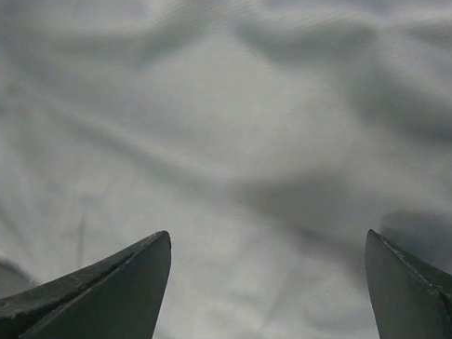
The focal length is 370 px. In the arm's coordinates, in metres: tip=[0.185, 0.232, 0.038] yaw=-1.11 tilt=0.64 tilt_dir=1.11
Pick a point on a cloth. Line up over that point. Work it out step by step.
Cloth: pixel (266, 118)
Going straight down, the gripper lands at: (294, 214)
Error right in the picture ≈ -0.015 m
Error up in the picture ≈ 0.044 m
Picture right, in the arm's axes = (cos(yaw), sin(yaw)) = (cos(-1.11), sin(-1.11)) = (0.445, -0.896)
Picture up, in the arm's axes = (-sin(yaw), cos(yaw)) = (0.896, 0.445)
Move = error right × picture right + error up × picture up = -0.015 × (0.445, -0.896) + 0.044 × (0.896, 0.445) = (0.033, 0.033) m
New position = tip + move = (0.185, 0.232) + (0.033, 0.033) = (0.218, 0.265) m
Length of the move = √(0.033² + 0.033²) = 0.047 m
Already lined up (within 0.02 m)? 0.047 ≥ 0.02, so no
